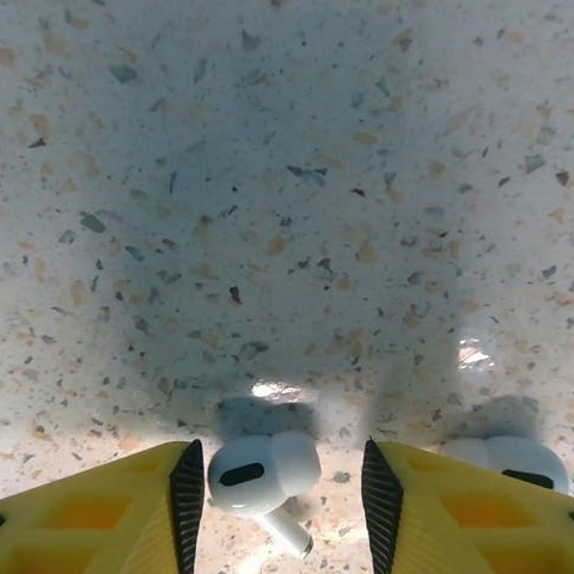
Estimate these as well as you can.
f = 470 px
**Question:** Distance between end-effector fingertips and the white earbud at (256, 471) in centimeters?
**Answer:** 0.7 cm

